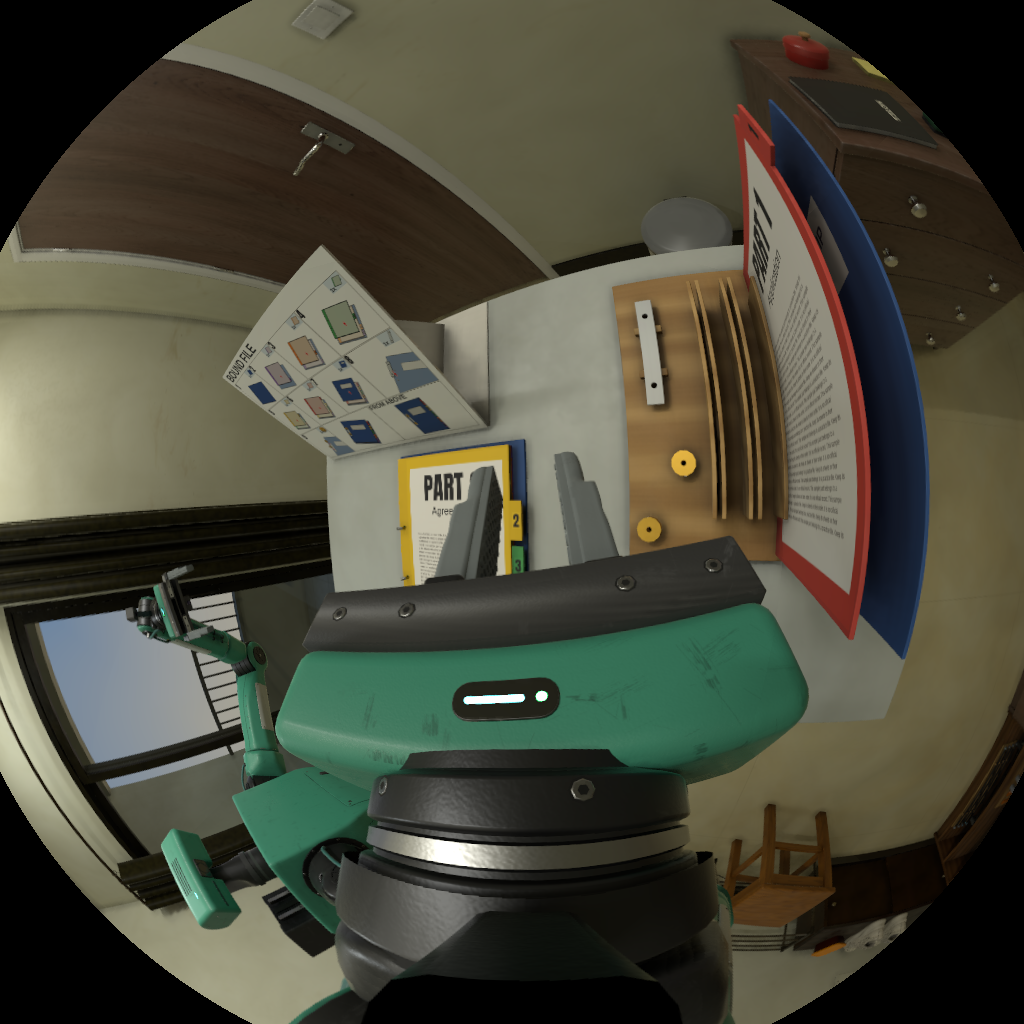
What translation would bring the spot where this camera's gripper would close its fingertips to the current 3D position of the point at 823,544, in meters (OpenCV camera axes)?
(0.164, 0.034, -0.028)

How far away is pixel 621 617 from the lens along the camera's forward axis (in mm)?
63

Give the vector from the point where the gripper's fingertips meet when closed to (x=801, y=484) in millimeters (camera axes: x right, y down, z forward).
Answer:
(193, -3, 17)

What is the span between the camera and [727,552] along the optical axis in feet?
0.23

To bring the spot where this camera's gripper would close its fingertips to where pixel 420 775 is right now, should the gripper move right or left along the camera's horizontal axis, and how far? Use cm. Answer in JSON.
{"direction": "left", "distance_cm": 2.1}

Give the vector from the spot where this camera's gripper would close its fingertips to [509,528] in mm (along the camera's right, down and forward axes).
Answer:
(-10, 37, 257)

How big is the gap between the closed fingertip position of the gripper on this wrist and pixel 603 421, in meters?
0.24

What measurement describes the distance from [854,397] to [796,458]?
0.404 feet

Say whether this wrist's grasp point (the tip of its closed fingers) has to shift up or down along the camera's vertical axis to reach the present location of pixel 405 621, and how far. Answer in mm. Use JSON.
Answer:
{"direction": "down", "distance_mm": 42}

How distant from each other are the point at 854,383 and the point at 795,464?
131 mm

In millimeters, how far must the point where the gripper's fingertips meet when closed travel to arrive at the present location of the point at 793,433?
208

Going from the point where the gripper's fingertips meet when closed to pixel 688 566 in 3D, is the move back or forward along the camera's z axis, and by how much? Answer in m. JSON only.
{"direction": "back", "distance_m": 0.095}

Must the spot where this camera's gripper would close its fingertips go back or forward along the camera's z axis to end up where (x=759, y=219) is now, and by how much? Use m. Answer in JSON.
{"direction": "back", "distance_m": 0.030}

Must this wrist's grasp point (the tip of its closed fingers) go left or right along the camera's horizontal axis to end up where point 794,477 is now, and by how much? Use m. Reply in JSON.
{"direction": "right", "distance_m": 0.205}

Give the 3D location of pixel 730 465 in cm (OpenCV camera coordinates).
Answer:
(21.2, -4.5, 28.7)

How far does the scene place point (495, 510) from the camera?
14.4 cm

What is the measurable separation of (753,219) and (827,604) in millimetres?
268

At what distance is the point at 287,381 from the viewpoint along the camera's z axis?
430 mm

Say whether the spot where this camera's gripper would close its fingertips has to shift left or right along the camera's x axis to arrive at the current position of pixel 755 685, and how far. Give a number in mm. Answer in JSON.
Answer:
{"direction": "right", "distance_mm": 33}

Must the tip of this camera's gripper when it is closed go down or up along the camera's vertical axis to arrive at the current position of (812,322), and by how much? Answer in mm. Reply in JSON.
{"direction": "up", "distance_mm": 84}
